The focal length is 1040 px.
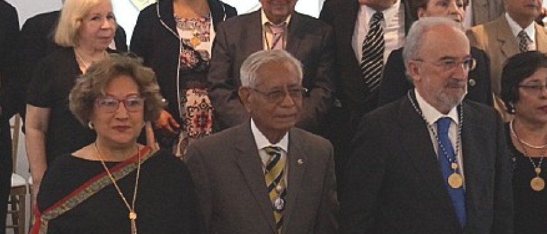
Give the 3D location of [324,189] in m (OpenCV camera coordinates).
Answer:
(0.15, 0.22, 3.17)

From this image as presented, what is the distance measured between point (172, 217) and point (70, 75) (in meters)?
0.98

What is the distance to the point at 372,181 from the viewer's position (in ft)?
9.75

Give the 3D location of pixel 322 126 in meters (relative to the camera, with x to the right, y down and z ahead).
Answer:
(0.19, 0.04, 4.09)

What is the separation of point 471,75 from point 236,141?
41.2 inches

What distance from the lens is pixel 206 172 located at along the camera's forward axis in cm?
309

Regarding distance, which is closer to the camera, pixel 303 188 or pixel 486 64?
pixel 303 188

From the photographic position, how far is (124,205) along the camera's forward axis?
9.23ft

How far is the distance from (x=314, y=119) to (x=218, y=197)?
936 millimetres

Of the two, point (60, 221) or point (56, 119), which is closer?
point (60, 221)

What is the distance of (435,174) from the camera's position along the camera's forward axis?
293 centimetres

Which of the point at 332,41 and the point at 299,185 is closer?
the point at 299,185

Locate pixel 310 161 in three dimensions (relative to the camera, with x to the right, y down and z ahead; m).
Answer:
(0.11, 0.13, 3.16)

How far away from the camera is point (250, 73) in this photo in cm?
313

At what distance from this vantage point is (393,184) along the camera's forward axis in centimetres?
297

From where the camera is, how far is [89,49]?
3694 millimetres

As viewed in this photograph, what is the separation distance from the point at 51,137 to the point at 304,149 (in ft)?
3.44

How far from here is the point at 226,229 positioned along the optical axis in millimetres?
3076

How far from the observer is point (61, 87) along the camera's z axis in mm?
3645

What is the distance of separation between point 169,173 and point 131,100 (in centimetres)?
23

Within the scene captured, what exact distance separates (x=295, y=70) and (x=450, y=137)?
0.50 m
